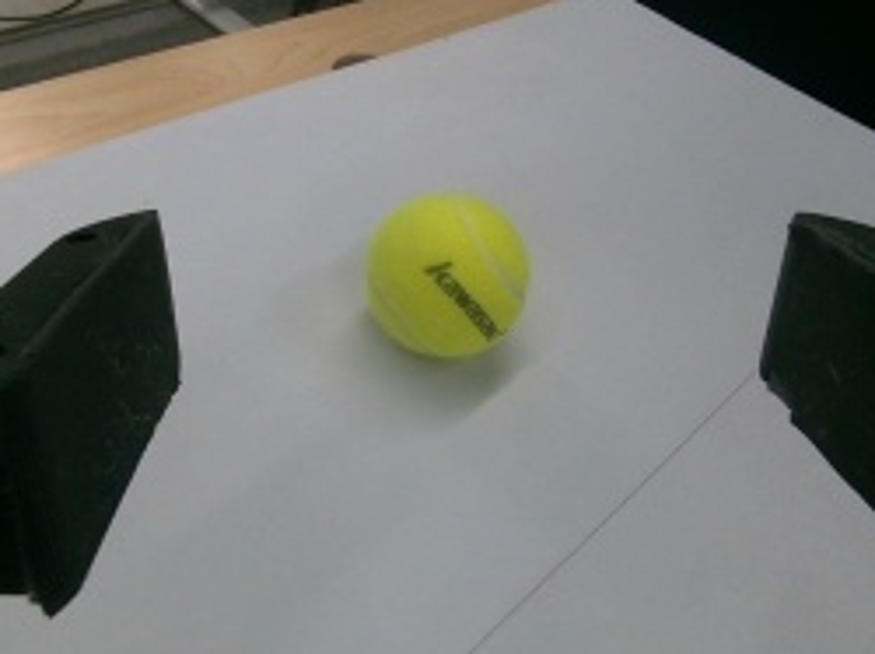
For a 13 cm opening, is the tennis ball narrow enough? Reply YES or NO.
YES
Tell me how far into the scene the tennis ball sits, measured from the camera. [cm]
27.9 cm
